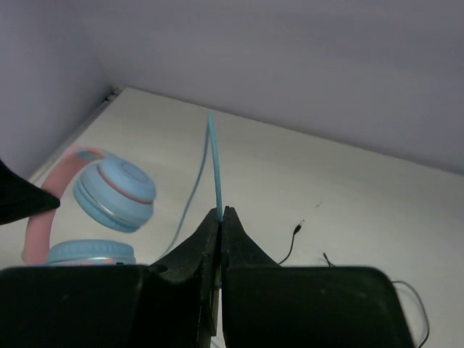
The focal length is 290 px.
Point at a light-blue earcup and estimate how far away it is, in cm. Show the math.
Location: (113, 190)
Edges: (83, 171), (150, 216)
Apparent size = √((150 − 83)² + (216 − 171)²) = 81 px
Actual size ≈ 7.8 cm
Distance = focal length × actual size ÷ apparent size = 290 × 7.8 ÷ 81 = 27.9 cm
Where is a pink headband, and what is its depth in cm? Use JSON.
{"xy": [38, 239], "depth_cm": 34.6}
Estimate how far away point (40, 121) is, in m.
0.720
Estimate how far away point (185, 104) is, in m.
0.813
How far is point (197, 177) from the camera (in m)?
0.666
